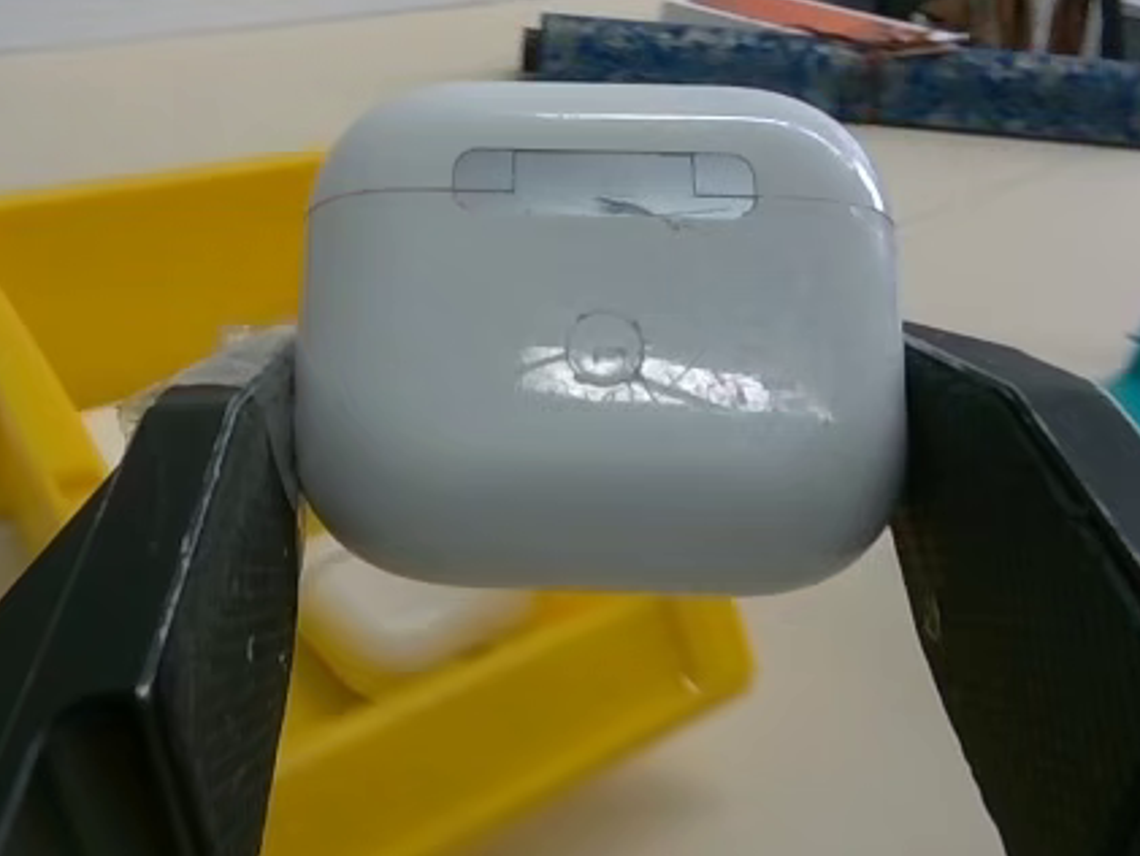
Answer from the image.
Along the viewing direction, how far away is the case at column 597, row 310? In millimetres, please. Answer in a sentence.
From the lens, the case at column 597, row 310 is about 91 millimetres away.
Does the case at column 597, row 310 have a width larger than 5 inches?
no
